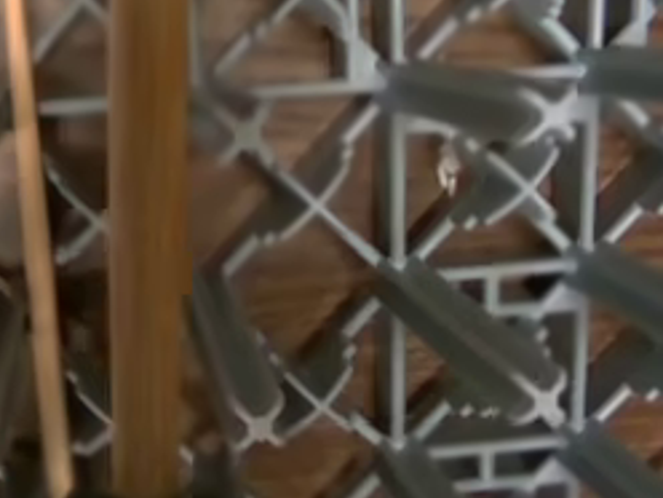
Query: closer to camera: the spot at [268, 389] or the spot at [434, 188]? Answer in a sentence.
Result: Of the two, the spot at [268, 389] and the spot at [434, 188], the one nearest the camera is the spot at [268, 389].
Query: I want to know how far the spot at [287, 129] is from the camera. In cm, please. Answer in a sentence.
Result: Looking through the camera, the spot at [287, 129] is about 22.8 centimetres away.
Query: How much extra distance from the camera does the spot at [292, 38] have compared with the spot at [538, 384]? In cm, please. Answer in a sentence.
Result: The additional distance from the camera to the spot at [292, 38], beyond the spot at [538, 384], is 5.1 centimetres.
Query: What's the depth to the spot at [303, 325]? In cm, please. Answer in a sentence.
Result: Looking through the camera, the spot at [303, 325] is about 24.8 centimetres away.
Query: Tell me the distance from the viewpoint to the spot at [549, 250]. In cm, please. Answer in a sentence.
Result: The spot at [549, 250] lies at roughly 25.8 centimetres from the camera.
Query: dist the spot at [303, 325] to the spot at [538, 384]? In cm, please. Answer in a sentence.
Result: The spot at [538, 384] lies at a distance from the spot at [303, 325] of about 9.0 centimetres.
